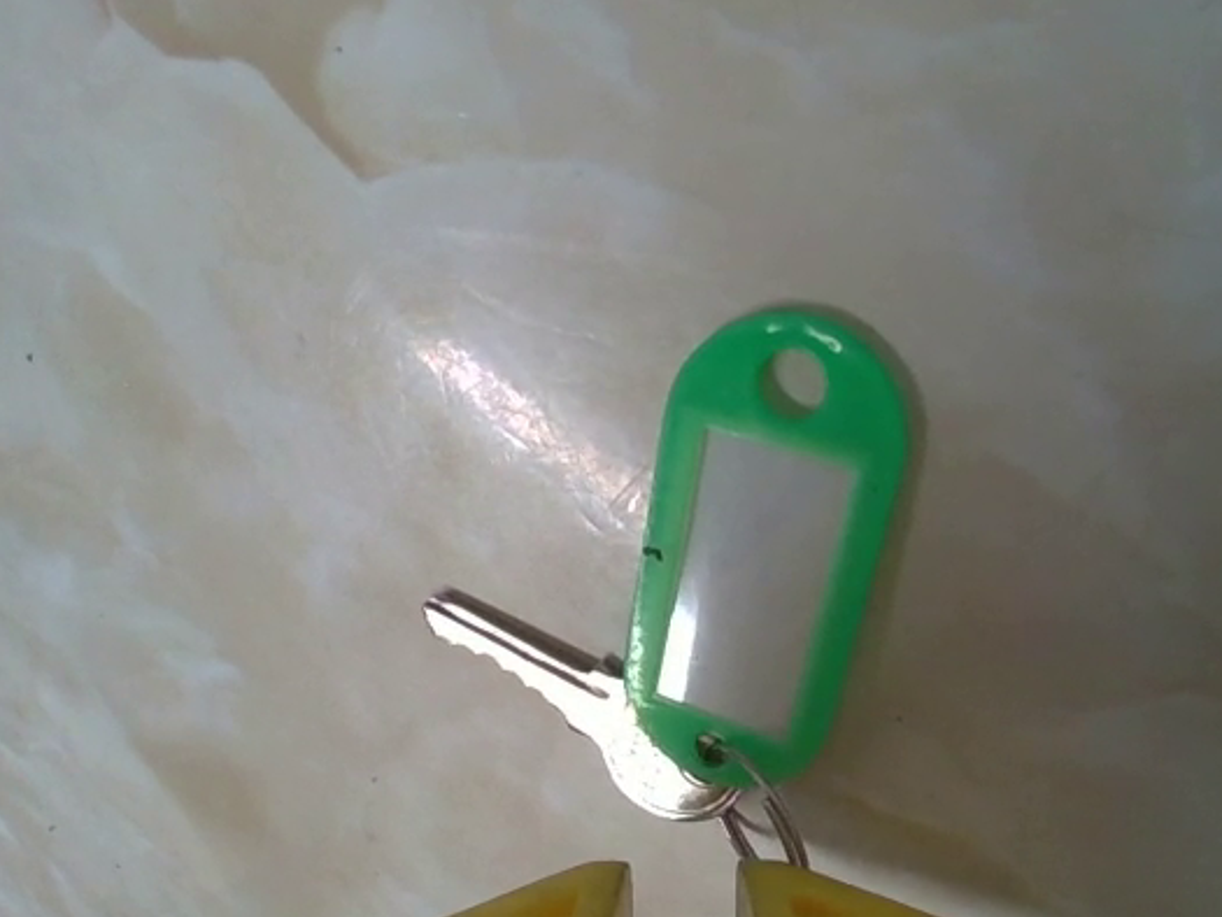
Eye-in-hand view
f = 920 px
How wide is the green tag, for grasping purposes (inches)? 0.9 in
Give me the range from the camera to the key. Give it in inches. 4.1 in
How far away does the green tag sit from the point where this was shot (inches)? 3.5 in
